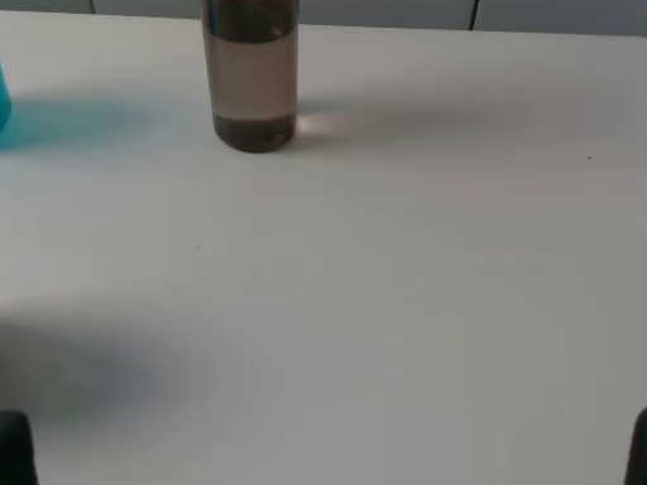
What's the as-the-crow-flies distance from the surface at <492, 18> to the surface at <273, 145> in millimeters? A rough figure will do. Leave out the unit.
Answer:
337
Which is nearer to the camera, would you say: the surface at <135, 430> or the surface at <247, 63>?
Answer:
surface at <135, 430>
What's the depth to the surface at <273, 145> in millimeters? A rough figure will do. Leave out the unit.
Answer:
550
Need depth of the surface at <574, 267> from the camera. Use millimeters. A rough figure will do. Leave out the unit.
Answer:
486
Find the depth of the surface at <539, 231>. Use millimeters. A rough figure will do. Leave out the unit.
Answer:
506
